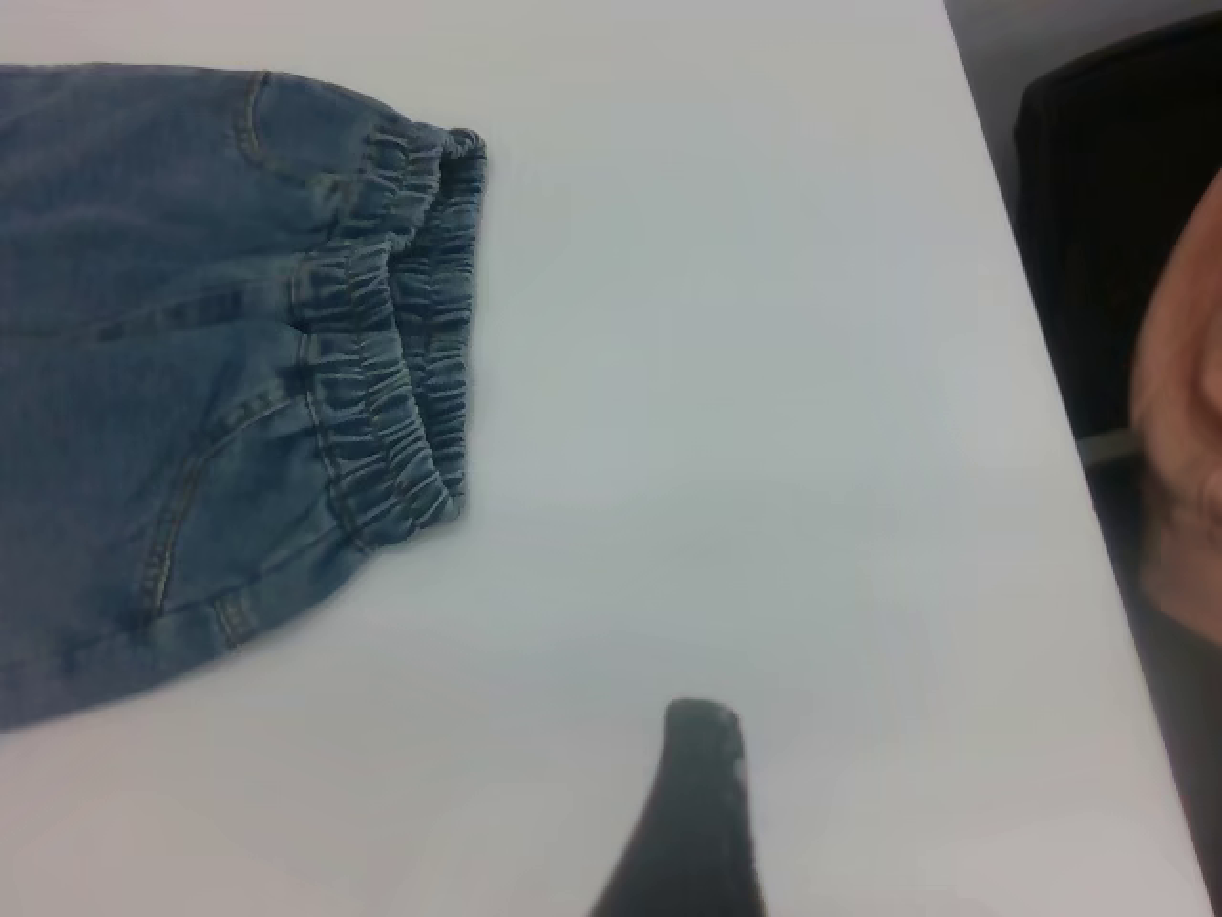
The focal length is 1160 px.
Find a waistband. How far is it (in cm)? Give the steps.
Pixel: (392, 363)
Edges: (304, 330), (466, 340)
Span in pixels = √((466 - 304)² + (340 - 330)²) = 162 px
Physical span ≈ 6.9 cm
Distance from the camera = focal length × physical span / span in pixels = 1160 × 6.9 / 162 = 49.4 cm
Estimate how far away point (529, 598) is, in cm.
45.3
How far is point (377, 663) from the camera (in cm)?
44.5
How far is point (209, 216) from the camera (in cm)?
53.8
